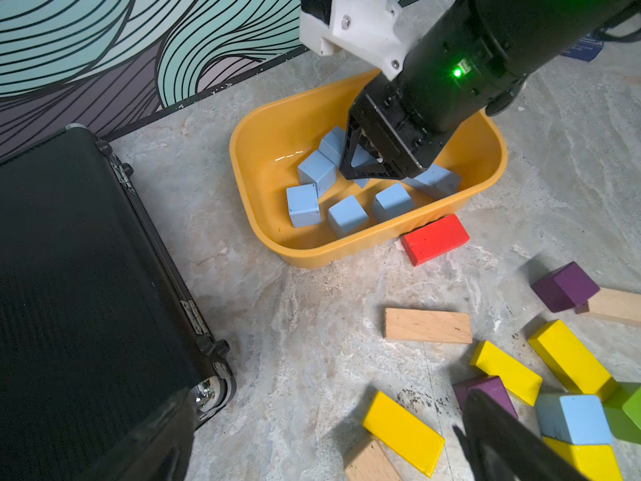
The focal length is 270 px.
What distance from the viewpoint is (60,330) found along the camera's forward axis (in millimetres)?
203

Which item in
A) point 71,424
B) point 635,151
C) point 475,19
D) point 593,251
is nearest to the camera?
point 475,19

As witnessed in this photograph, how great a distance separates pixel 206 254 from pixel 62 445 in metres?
0.166

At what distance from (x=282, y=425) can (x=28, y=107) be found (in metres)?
0.439

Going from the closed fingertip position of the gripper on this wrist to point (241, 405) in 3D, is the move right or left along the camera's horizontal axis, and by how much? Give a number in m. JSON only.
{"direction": "left", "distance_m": 0.072}

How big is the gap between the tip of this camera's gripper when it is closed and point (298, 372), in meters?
0.162

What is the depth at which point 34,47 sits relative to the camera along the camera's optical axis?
298 millimetres

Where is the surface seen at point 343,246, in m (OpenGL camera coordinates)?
(0.019, -0.005, -0.218)

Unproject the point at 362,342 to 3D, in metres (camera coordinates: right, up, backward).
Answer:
(0.040, -0.090, -0.250)

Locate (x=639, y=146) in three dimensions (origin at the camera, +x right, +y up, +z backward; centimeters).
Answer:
(38.8, 10.7, -31.6)

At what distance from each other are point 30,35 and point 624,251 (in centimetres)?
64.9

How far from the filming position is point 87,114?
0.364 meters

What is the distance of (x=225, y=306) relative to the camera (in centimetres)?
27.0

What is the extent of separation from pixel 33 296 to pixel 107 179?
0.106 metres

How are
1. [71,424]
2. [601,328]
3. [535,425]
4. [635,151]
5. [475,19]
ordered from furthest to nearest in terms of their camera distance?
[635,151]
[601,328]
[535,425]
[71,424]
[475,19]

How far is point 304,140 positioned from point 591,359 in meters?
0.339

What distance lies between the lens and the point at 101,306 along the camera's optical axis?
0.208 m

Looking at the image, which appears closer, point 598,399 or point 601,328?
point 598,399

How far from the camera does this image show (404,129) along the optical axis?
0.603 ft

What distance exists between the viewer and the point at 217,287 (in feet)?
0.910

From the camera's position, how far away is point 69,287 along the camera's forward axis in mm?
216

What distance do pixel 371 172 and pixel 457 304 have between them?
146 millimetres

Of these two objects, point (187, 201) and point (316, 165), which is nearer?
point (316, 165)

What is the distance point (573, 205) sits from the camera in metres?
0.291

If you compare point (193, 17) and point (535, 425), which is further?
point (193, 17)

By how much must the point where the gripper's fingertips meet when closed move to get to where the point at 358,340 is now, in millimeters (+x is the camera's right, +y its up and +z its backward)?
(33, -36, -156)

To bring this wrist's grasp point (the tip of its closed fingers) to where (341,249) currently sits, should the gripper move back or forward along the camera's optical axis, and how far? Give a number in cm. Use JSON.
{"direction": "forward", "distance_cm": 13.6}
